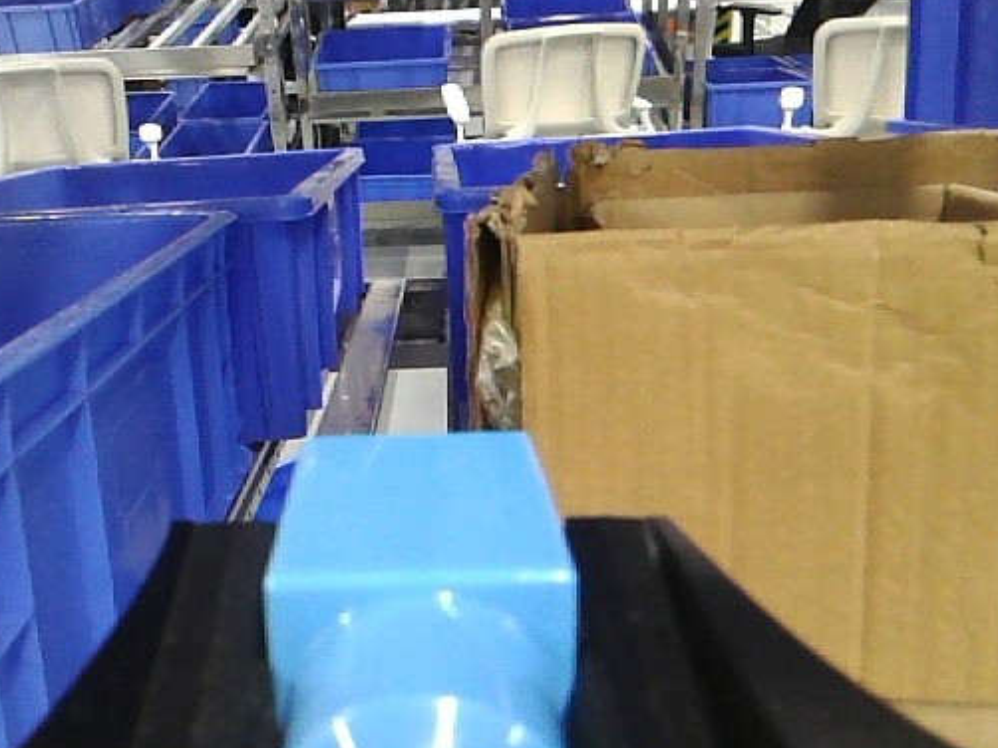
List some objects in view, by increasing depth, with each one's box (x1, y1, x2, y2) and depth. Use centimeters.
large blue plastic bin: [433, 127, 811, 430]; 94.0 cm
white plastic chair: [781, 16, 909, 137]; 227.7 cm
white plastic chair: [443, 22, 652, 137]; 232.2 cm

